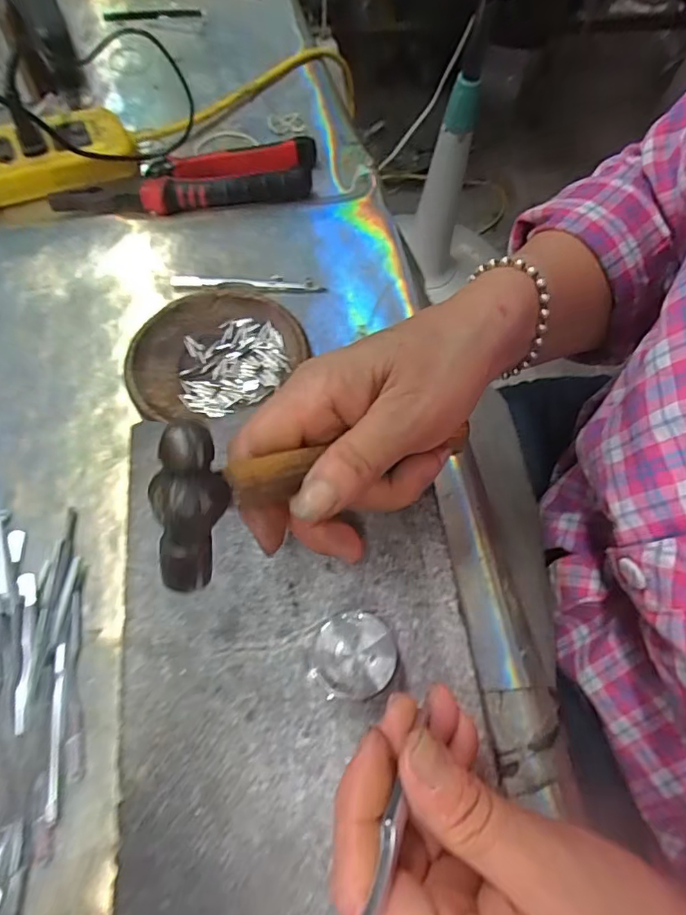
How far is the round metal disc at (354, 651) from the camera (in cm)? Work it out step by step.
Edge pixels: (355, 611), (355, 702)
Actual span across the line of sight ≈ 3.9 cm
Span in the image = 702 - 611 = 91 px
Focal length ≈ 550 px
Depth = focal length · actual span / span in the image = 550 · 3.9 / 91 = 23.6 cm
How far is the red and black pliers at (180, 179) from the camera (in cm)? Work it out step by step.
Edge pixels: (54, 195), (314, 168)
Actual span across the line of sight ≈ 21.0 cm
Span in the image = √((314 - 54)² + (195 - 168)²) = 261 px
Depth = focal length · actual span / span in the image = 550 · 21.0 / 261 = 44.3 cm
